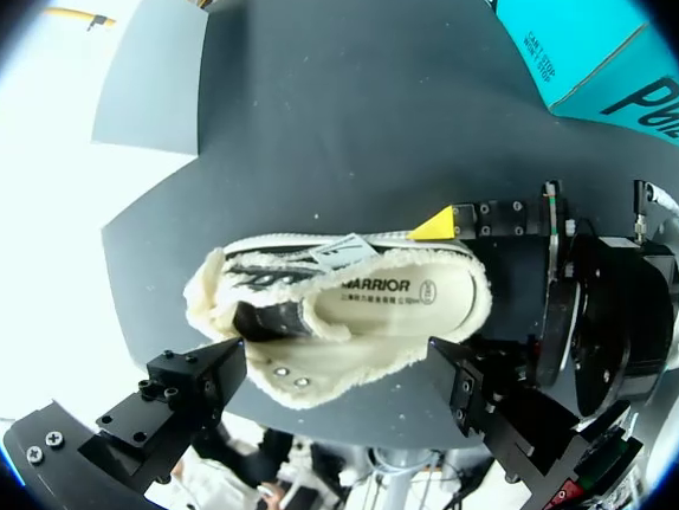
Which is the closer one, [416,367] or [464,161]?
[464,161]

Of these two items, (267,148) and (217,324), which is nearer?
(217,324)

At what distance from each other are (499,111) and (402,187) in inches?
4.28

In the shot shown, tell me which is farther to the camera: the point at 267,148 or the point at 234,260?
the point at 267,148

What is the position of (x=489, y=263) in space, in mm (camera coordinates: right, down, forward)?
(116, 6, 169)

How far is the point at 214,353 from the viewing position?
0.082m

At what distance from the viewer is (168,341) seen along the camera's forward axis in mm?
322

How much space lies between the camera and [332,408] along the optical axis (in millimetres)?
234

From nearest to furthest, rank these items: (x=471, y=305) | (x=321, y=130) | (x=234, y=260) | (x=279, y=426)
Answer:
1. (x=471, y=305)
2. (x=234, y=260)
3. (x=321, y=130)
4. (x=279, y=426)

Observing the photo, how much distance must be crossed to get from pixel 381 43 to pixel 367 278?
20.8 cm

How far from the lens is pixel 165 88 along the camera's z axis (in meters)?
0.178

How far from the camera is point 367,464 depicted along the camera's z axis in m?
0.753

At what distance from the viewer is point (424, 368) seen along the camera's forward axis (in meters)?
0.196

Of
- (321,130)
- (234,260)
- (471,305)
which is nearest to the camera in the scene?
(471,305)

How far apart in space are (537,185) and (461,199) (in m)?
0.070

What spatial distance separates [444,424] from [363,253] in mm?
204

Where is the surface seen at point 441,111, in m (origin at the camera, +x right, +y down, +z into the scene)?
(0.081, -0.112, 0.162)

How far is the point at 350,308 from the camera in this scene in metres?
0.180

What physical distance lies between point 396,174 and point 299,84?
0.127 meters

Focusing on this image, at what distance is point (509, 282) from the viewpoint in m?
0.165

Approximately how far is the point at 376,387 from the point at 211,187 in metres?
0.268

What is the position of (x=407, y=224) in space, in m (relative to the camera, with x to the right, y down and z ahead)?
(0.052, -0.023, 0.185)

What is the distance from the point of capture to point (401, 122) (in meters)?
0.173
